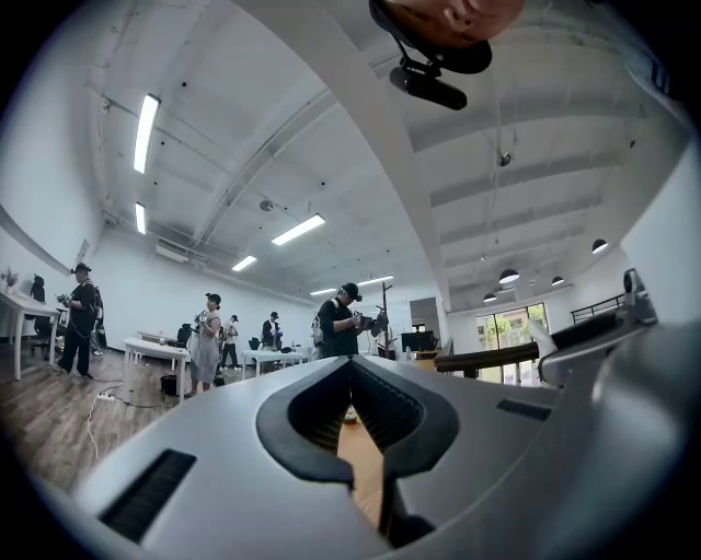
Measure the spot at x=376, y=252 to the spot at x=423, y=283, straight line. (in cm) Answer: The distance is about 205 centimetres.
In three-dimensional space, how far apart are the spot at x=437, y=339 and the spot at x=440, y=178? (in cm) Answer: Roughly 459 centimetres.
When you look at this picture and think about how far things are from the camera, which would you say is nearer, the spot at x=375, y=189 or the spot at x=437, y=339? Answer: I'd say the spot at x=375, y=189.
